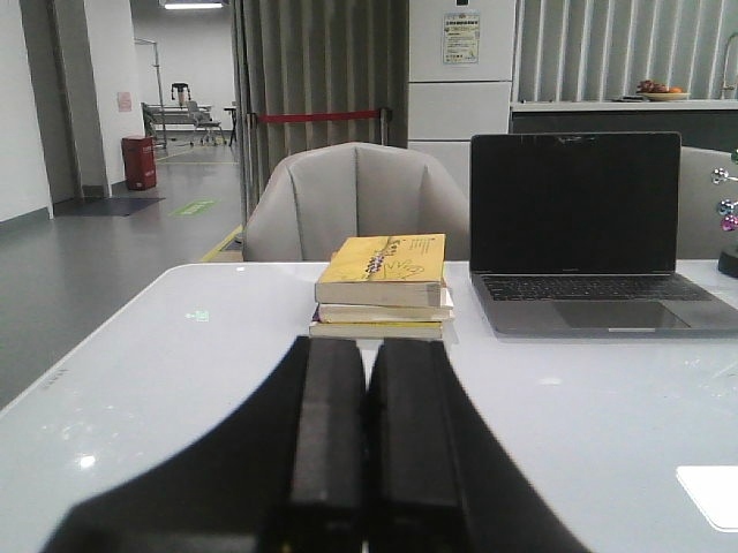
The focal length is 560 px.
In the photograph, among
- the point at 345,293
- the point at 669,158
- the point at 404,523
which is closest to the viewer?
the point at 404,523

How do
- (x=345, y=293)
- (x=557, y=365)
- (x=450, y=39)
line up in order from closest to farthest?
(x=557, y=365) < (x=345, y=293) < (x=450, y=39)

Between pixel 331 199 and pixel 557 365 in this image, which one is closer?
pixel 557 365

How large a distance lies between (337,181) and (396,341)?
1.084 metres

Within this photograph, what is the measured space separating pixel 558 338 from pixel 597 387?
10.7 cm

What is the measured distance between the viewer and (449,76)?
2.989m

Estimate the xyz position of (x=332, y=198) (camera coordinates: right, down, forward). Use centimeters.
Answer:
(-7.8, -10.9, 117.8)

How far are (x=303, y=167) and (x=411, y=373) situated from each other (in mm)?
1086

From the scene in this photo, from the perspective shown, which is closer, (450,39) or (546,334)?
(546,334)

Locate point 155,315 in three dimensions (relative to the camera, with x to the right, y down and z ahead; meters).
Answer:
(-0.274, 0.082, 0.724)

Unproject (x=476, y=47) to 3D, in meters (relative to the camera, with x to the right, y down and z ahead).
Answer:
(0.552, -1.051, 2.936)

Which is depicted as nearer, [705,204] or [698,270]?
[698,270]

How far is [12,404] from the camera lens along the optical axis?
52.2 centimetres

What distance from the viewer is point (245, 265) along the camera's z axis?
0.913 metres

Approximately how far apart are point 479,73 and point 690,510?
283.4 centimetres

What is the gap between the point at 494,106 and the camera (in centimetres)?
300.3

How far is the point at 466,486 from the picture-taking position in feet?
0.233

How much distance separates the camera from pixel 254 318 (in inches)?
27.93

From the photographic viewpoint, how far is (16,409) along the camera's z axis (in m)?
0.513

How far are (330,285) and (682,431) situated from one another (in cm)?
36.6

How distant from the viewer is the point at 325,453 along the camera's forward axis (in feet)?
0.254

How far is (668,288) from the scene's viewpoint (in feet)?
2.506
